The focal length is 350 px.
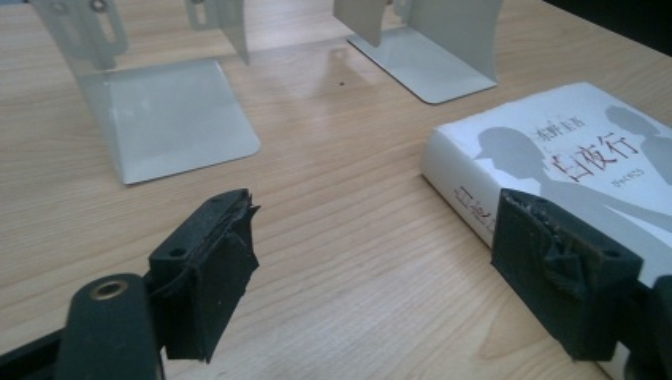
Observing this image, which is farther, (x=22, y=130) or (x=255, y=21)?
(x=255, y=21)

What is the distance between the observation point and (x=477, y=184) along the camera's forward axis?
18.4 centimetres

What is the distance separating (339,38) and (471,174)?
0.234m

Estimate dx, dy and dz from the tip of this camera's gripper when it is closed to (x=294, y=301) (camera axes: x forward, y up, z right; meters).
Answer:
(0.053, -0.046, -0.030)

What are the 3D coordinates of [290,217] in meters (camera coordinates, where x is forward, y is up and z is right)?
(0.199, -0.016, -0.026)

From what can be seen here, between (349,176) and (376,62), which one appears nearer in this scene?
(349,176)

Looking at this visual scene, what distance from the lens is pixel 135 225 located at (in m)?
0.185

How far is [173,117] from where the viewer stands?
0.803ft

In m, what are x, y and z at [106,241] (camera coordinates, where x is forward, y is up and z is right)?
(0.178, -0.027, -0.119)

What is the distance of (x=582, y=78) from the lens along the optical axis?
0.348m

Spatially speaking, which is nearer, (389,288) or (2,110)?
(389,288)

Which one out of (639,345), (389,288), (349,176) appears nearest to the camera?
(639,345)

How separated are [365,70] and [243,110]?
12.2 centimetres

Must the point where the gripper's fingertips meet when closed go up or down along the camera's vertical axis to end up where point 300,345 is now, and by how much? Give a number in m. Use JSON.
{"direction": "down", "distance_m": 0.062}

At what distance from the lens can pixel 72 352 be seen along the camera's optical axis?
49 millimetres

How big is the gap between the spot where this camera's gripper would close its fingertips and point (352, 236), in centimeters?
8.3

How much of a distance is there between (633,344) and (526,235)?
0.027m

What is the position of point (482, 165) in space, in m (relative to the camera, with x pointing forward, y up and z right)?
(0.184, 0.013, 0.078)

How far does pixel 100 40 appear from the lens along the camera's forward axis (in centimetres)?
25.6

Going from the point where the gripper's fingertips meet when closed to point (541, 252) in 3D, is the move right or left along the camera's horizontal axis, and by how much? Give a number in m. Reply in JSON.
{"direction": "right", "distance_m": 0.036}

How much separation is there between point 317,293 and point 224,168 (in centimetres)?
10.3

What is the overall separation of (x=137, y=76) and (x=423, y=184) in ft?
0.782

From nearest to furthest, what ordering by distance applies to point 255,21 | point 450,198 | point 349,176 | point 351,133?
point 450,198 → point 349,176 → point 351,133 → point 255,21

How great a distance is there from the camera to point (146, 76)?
10.81 inches

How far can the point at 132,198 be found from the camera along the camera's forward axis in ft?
0.645

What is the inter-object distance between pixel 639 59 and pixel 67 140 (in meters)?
0.565

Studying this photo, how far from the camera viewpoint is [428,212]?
21.1 cm
